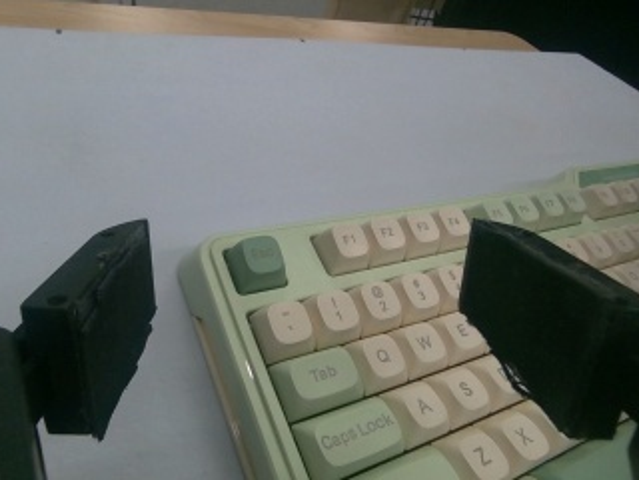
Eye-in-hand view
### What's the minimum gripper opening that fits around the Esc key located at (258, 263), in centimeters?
Roughly 1.9 centimeters.

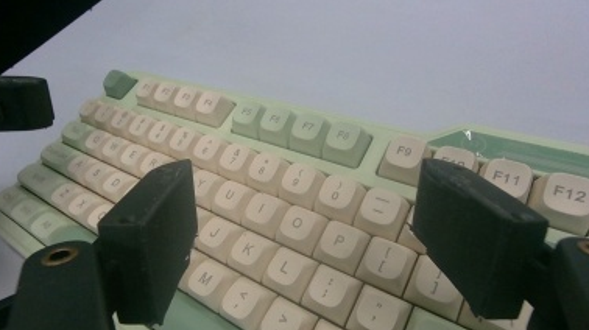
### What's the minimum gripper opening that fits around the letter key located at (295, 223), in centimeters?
Roughly 1.7 centimeters.

